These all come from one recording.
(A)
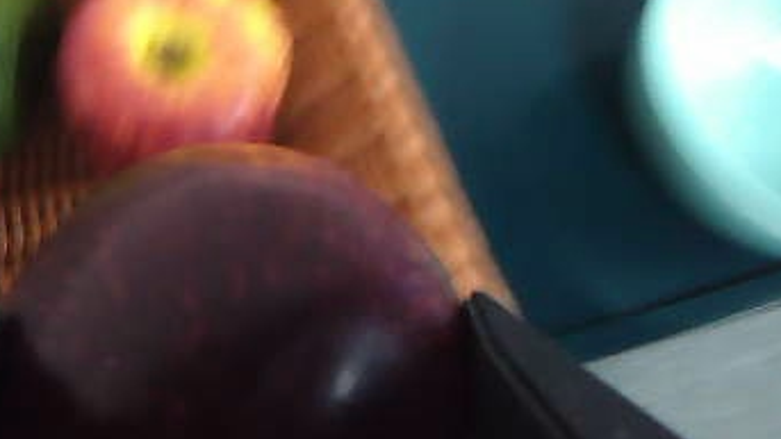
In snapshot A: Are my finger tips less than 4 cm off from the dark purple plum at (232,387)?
Yes
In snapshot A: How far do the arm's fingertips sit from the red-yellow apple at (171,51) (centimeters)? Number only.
17.8
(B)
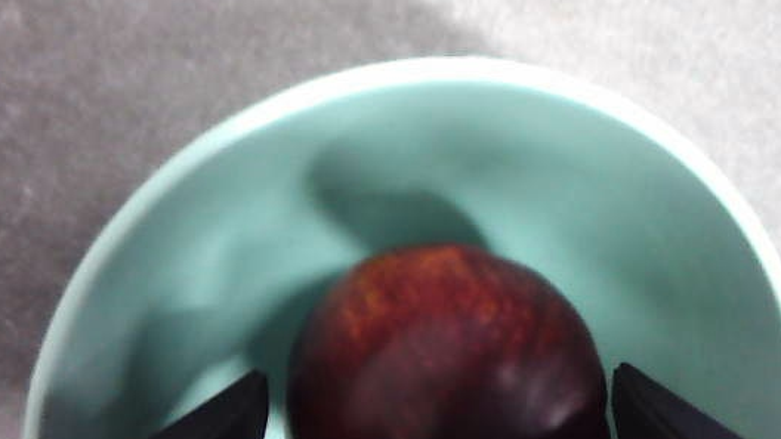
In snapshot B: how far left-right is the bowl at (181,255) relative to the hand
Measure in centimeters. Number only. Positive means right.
-4.5
